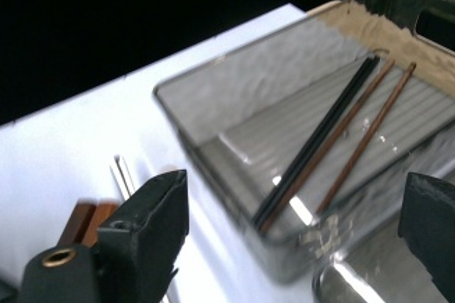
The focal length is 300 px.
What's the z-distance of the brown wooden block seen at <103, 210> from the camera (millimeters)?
around 241 millimetres

